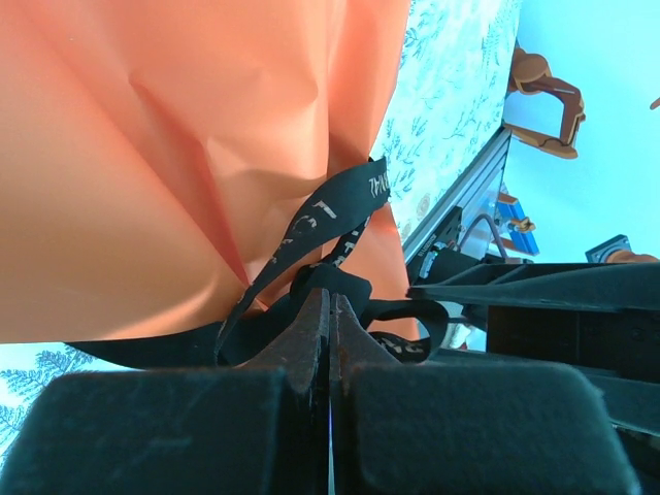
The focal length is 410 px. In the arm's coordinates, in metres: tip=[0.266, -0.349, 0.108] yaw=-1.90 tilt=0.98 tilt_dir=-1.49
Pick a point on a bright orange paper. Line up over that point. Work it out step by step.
Bright orange paper: at (170, 128)
Spot straight below the gripper: (275, 274)
Offset right in the image ≈ -0.014 m
Offset up in the image ≈ 0.057 m
Image right, in the arm's axes = (cos(yaw), sin(yaw)) = (cos(-1.90), sin(-1.90)) = (-0.323, -0.946)
Image up, in the arm's axes = (-sin(yaw), cos(yaw)) = (0.946, -0.323)
Move = offset right × image right + offset up × image up = -0.014 × (-0.323, -0.946) + 0.057 × (0.946, -0.323) = (0.058, -0.005) m
Goal = tip + move = (0.266, -0.349) + (0.058, -0.005) = (0.324, -0.354) m
Length of the move = √(0.058² + (-0.005)²) = 0.058 m
Lined up before the move (within 0.02 m)? 0.058 ≥ 0.02, so no
